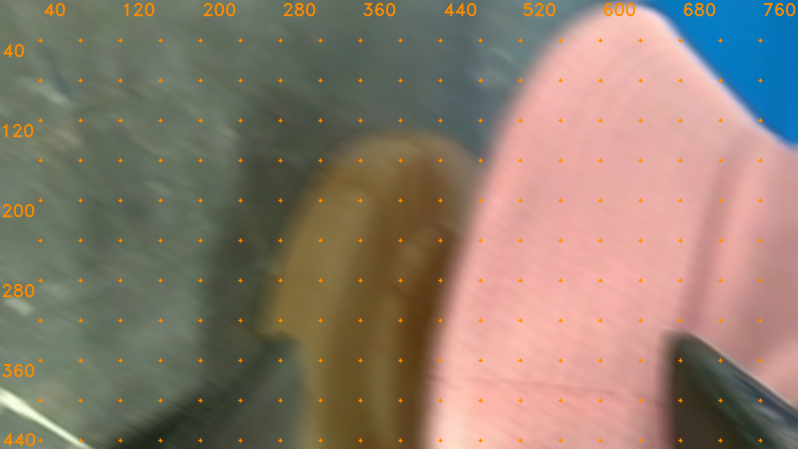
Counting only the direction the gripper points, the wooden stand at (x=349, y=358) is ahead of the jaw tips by 0.071m.
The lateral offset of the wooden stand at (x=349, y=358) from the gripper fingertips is 0.041m left.
